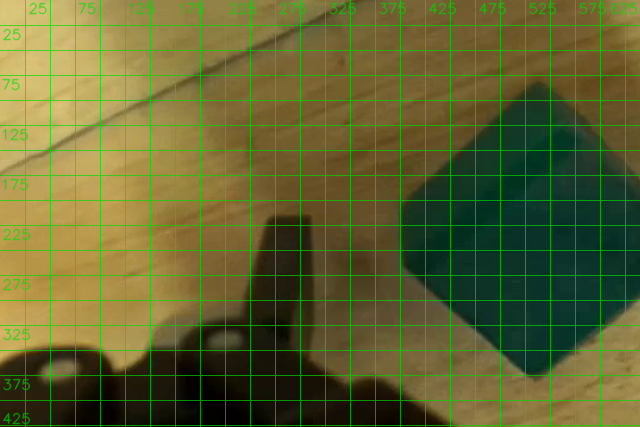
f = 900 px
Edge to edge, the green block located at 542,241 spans 0.04 m.
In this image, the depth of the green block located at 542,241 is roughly 0.16 m.
